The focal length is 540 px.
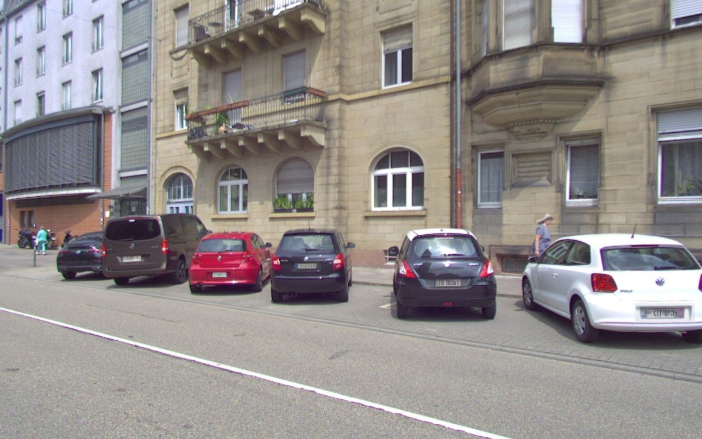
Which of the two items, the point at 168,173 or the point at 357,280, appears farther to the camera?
the point at 168,173

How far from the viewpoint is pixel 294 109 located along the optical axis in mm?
18539

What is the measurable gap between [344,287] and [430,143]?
657 centimetres

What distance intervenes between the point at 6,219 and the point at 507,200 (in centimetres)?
3469

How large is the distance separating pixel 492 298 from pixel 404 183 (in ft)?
27.9

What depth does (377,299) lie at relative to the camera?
11.9 m

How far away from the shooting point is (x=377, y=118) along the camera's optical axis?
1704cm

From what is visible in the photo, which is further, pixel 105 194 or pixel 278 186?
pixel 105 194

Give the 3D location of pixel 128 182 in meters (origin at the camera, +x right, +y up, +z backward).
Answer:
(-11.34, 1.85, -26.81)

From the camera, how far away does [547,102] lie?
519 inches

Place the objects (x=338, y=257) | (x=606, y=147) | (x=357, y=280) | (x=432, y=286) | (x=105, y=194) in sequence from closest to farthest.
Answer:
(x=432, y=286) → (x=338, y=257) → (x=606, y=147) → (x=357, y=280) → (x=105, y=194)

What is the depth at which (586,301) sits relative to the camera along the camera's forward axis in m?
8.01

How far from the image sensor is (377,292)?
1288cm

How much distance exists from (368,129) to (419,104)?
192cm

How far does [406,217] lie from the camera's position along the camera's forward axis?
53.5 ft

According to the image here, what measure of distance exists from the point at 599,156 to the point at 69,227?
1070 inches

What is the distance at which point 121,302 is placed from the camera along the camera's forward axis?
38.5ft

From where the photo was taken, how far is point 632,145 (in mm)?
12793

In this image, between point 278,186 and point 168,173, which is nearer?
point 278,186

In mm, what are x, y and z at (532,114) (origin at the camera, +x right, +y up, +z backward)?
(4395, 2481, -13604)

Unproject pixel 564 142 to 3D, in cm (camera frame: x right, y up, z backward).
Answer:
(526, 184, -1382)

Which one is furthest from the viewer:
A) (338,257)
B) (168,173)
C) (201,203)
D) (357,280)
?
(168,173)

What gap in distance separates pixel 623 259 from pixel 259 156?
46.6ft
